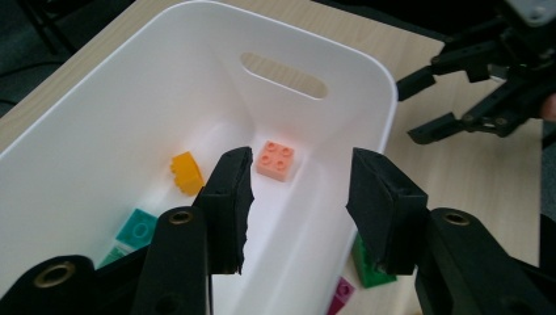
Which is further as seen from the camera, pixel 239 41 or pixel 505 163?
pixel 505 163

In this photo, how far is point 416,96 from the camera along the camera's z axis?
37.0 cm

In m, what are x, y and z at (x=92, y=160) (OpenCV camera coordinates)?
(-0.135, 0.002, 0.207)

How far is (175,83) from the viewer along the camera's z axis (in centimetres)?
25.2

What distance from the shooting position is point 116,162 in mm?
229

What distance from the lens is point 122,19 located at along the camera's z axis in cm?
42.4

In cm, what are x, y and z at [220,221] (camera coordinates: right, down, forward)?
(-1.5, 1.7, 7.5)

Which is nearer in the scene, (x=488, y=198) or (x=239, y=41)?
(x=239, y=41)

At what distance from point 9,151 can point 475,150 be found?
42.0 centimetres

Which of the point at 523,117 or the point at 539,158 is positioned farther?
the point at 539,158

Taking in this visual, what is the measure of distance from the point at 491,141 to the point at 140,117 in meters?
0.386

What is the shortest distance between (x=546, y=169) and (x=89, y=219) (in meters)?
1.417

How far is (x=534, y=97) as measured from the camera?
0.206 meters

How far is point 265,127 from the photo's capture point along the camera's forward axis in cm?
32.2

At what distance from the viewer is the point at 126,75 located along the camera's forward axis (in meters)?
0.204

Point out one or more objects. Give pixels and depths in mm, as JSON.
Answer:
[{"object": "bin", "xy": [387, 110], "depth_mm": 179}, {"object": "orange brick", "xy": [186, 172], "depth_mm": 270}, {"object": "peach brick", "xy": [274, 159], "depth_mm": 295}]

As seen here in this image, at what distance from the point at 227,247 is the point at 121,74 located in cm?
17.7

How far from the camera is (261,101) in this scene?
0.289 meters
